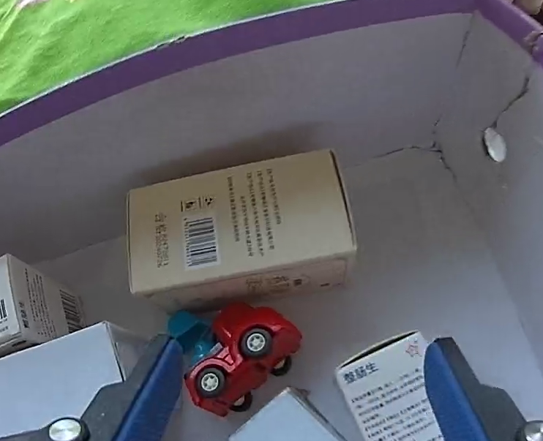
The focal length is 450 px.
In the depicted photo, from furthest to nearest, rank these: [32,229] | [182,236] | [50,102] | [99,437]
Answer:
1. [32,229]
2. [182,236]
3. [50,102]
4. [99,437]

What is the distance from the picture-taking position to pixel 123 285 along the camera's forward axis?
0.24 m

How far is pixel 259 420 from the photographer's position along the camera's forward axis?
165 mm

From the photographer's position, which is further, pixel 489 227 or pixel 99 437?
pixel 489 227

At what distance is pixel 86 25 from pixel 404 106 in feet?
0.51

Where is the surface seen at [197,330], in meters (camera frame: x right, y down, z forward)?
(-0.035, 0.051, 0.206)

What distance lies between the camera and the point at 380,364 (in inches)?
6.61

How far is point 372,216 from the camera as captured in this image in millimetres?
236

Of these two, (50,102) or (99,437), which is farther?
(50,102)

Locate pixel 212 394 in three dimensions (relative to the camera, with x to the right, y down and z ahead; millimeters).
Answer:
(-25, 72, 176)

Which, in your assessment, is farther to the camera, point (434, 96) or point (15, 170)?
point (434, 96)

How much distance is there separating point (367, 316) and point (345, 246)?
55mm

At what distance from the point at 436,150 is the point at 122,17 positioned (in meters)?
0.18

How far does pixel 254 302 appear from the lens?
0.22 metres

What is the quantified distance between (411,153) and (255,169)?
102 mm

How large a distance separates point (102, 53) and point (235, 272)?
10.6cm

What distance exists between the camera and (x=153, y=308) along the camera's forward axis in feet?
0.75

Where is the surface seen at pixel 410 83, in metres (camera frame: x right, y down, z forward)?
(0.063, -0.064, 0.193)

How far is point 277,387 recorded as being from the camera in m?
0.21

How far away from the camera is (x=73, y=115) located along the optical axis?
0.16 meters

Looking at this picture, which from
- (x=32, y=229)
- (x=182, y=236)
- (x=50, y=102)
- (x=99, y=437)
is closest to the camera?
(x=99, y=437)

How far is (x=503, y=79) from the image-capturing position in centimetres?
16.7

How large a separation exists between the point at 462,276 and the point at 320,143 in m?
0.10
